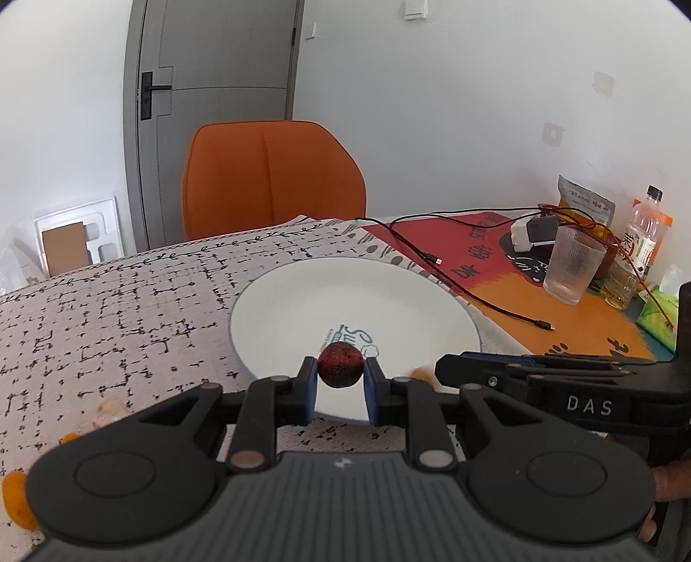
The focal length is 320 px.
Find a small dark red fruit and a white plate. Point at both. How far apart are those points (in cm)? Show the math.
Small dark red fruit: pixel (339, 363), depth ≈ 14.3 cm
White plate: pixel (392, 313), depth ≈ 31.8 cm
Gap across the image ≈ 5.2 cm
Depth gap = 31.8 − 14.3 = 17.5 cm
Total distance = √(gap across the image² + depth gap²) = √(5.2² + 17.5²) = 18.3 cm
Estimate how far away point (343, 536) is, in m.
0.040
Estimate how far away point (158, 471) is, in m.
0.049
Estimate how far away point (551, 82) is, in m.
0.547
